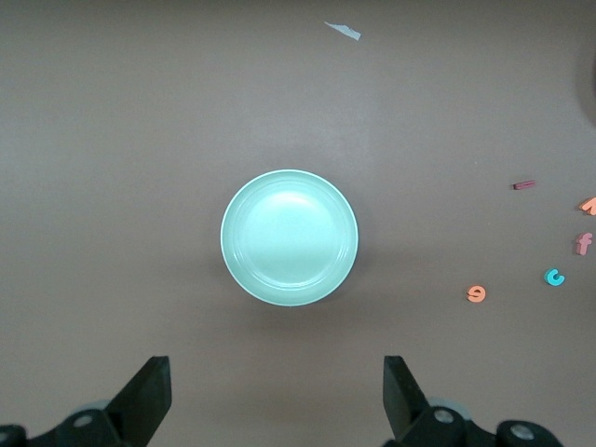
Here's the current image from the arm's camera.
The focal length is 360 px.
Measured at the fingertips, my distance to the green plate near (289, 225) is 374 millimeters.
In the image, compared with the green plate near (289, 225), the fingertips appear lower.
